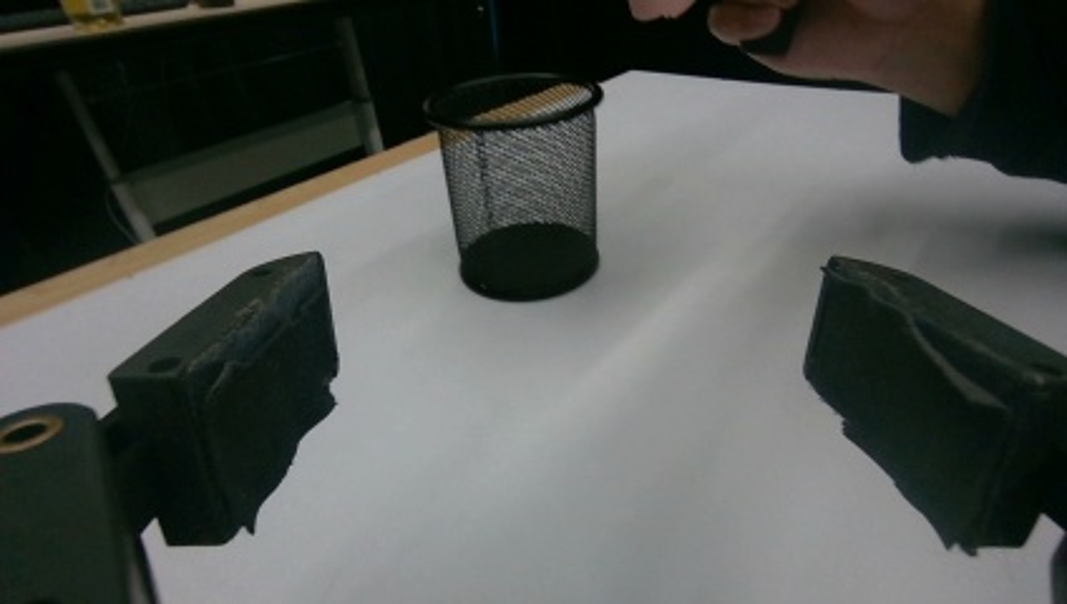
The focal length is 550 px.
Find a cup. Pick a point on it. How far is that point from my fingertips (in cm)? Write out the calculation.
Where the fingertips would meet: at (582, 311), depth ~ 11.2 cm
Cup: at (527, 205), depth ~ 27.0 cm
Forward = object depth - fingertip depth = 27.0 - 11.2 = 15.8 cm
Right of the fingertips ~ -1.3 cm
Down from the fingertips ~ -5.0 cm
Total distance = sqrt(forward**2 + right**2 + down**2) = sqrt(15.8**2 + (-1.3)**2 + (-5.0)**2) = 16.6 cm
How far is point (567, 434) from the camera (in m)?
0.221
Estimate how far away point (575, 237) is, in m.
0.293
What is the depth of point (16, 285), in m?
1.262
